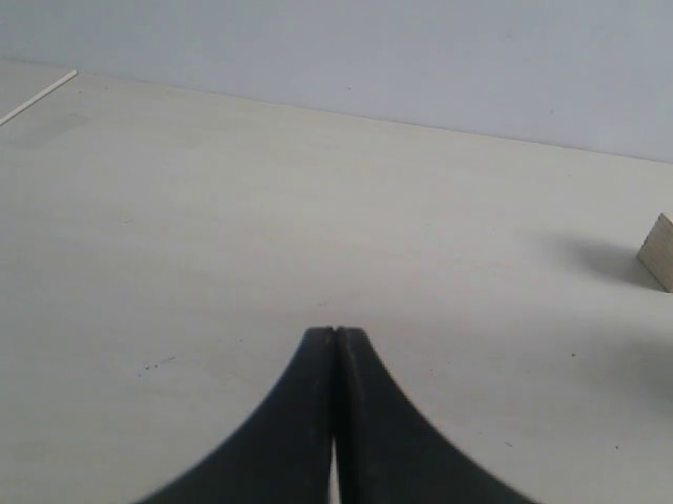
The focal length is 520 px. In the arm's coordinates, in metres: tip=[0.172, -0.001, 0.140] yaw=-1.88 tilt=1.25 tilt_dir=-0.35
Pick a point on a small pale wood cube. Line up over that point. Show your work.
Small pale wood cube: at (655, 254)
Where the gripper would land: below the image
Gap right in the image ≈ 0.304 m
Gap up in the image ≈ 0.272 m
Image right, in the arm's axes = (cos(yaw), sin(yaw)) = (cos(-1.88), sin(-1.88)) = (-0.304, -0.953)
Image up, in the arm's axes = (-sin(yaw), cos(yaw)) = (0.953, -0.304)
Move = gap right · image right + gap up · image up = 0.304 · (-0.304, -0.953) + 0.272 · (0.953, -0.304) = (0.167, -0.372) m
Goal = tip + move = (0.172, -0.001) + (0.167, -0.372) = (0.339, -0.373) m
Distance to move = √(0.167² + (-0.372)²) = 0.408 m
Lined up before the move (within 0.02 m)? 0.408 ≥ 0.02, so no
